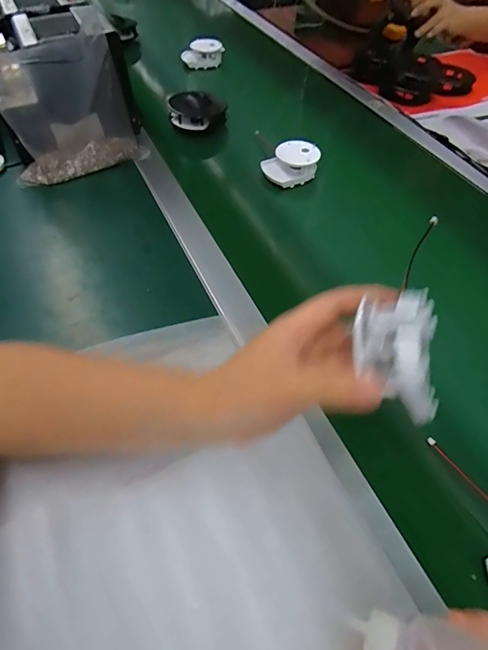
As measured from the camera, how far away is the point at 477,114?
0.75 m

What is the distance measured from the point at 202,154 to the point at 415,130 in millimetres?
373

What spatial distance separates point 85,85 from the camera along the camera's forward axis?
0.54 m

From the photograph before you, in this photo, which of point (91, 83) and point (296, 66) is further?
point (296, 66)

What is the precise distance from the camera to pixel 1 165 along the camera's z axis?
60.9 centimetres

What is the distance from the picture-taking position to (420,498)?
1.111ft

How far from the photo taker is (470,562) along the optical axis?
306 mm

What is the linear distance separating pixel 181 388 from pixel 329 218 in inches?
42.09

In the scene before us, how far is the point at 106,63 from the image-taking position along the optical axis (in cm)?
54.0

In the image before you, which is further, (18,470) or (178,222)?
(178,222)

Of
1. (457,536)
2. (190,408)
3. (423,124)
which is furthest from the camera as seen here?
(423,124)

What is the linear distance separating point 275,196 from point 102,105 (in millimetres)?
728

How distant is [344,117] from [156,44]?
763 mm

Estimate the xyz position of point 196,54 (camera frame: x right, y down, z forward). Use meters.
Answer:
(-0.097, -0.552, 0.838)

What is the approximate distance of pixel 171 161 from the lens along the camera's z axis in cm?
74.1

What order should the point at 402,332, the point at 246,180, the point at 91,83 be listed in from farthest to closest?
the point at 246,180 > the point at 91,83 > the point at 402,332

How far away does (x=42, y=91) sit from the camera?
0.53 meters

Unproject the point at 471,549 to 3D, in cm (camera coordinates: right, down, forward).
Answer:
(17.1, 16.9, 31.0)

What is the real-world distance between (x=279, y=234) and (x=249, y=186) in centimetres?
17.9

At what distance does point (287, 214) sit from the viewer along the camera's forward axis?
50.12 inches

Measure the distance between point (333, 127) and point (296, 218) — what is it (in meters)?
0.28

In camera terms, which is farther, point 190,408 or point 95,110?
point 95,110

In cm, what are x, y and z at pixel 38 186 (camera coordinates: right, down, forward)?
(-29.2, -19.7, 58.3)
